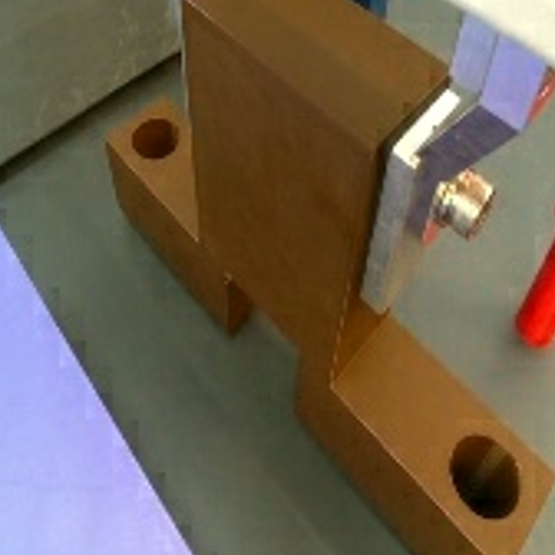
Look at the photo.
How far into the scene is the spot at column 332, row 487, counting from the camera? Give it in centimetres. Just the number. 17.6
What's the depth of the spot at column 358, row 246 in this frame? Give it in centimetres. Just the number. 13.4
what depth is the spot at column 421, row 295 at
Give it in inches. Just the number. 8.5
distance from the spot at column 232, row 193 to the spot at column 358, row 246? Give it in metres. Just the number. 0.047
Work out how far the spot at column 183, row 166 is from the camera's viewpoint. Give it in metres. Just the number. 0.222
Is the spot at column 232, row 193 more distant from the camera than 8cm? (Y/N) Y.
